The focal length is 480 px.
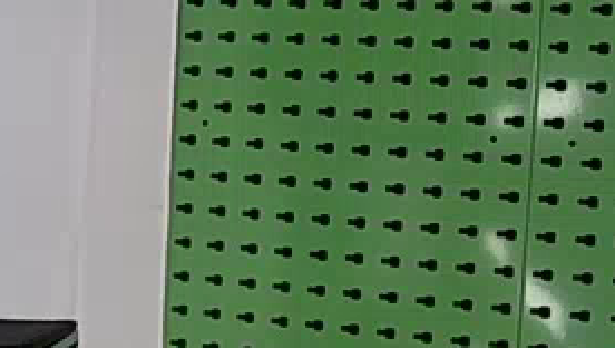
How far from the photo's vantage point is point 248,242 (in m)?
0.693

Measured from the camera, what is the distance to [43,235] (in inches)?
17.63

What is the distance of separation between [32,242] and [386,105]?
442 millimetres

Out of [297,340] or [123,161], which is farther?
[297,340]

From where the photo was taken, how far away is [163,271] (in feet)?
2.336

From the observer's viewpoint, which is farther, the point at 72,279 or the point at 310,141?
the point at 310,141

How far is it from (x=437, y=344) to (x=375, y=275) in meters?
0.124

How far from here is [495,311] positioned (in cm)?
64.8

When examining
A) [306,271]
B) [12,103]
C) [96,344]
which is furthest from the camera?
[306,271]

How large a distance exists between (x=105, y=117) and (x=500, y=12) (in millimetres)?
508

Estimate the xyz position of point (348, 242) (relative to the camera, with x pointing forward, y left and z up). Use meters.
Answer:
(0.671, -0.057, -0.093)

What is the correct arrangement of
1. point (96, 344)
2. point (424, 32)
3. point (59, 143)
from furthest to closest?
point (424, 32) > point (96, 344) > point (59, 143)

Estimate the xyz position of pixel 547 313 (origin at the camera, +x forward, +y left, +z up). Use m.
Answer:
(0.640, -0.317, -0.184)

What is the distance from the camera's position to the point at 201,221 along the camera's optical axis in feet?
2.302

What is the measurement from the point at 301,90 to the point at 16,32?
1.183ft

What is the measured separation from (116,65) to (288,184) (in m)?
0.274

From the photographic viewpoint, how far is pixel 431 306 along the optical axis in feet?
2.170

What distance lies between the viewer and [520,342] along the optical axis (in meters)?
0.645

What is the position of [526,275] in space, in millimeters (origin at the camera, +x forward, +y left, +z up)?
(638, -290, -133)

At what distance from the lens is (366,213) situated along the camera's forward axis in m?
0.665

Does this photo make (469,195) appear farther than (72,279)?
Yes

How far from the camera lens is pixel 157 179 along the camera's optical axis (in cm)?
66.9

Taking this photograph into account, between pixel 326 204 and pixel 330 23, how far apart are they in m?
0.250
